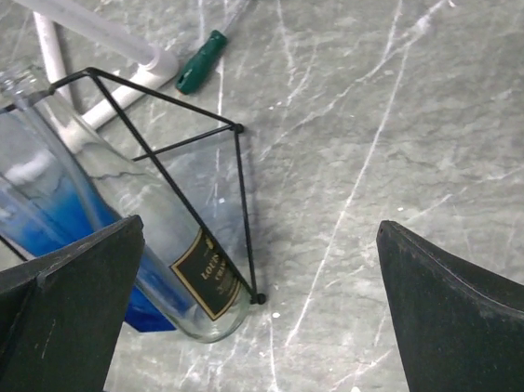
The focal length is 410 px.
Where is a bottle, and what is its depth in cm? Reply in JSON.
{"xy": [201, 299], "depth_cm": 36.6}
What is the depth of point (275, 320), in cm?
43.0
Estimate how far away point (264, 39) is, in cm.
47.2
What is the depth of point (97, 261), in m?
0.112
